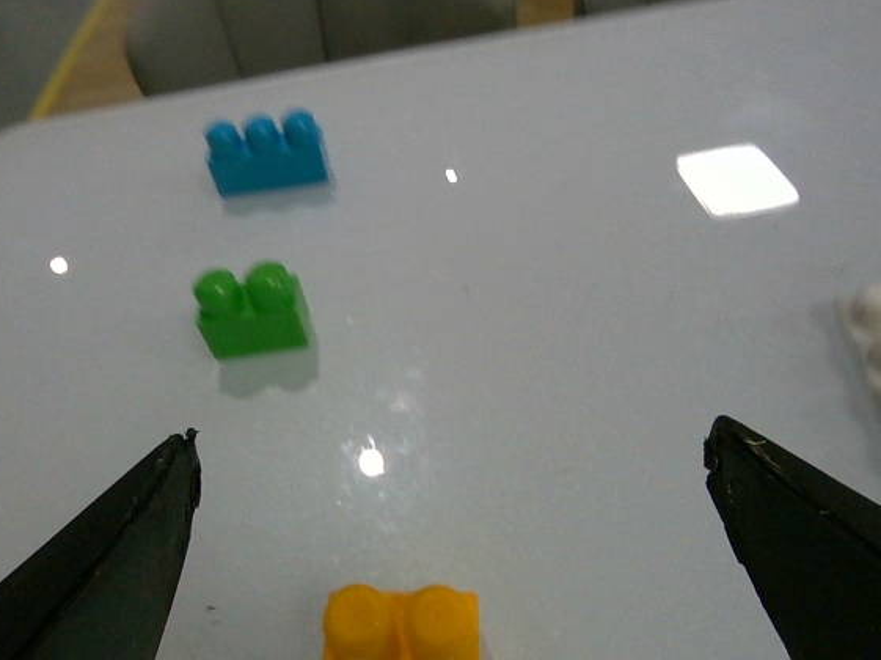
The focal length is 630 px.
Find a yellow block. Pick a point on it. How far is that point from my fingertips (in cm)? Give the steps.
Where the fingertips would meet: at (433, 424), depth ≈ 10.2 cm
Yellow block: at (402, 621), depth ≈ 24.8 cm
Ahead = object depth - fingertip depth = 24.8 - 10.2 = 14.6 cm
Right of the fingertips ≈ 0.1 cm
Down from the fingertips ≈ 11.0 cm
Total distance = √(ahead² + right² + down²) = √(14.6² + 0.1² + 11.0²) = 18.3 cm
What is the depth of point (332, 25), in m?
0.842
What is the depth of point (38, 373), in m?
0.436
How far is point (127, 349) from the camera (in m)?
0.438
